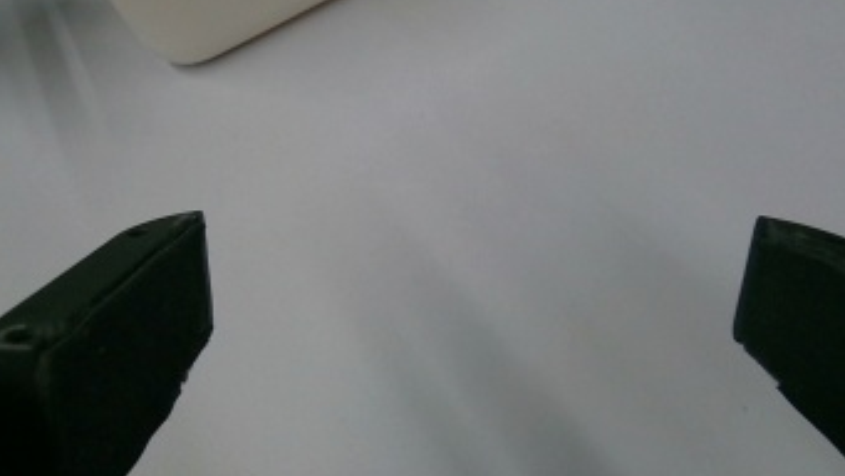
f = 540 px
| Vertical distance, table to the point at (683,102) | 0.0 cm. |
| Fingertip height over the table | 10.9 cm. |
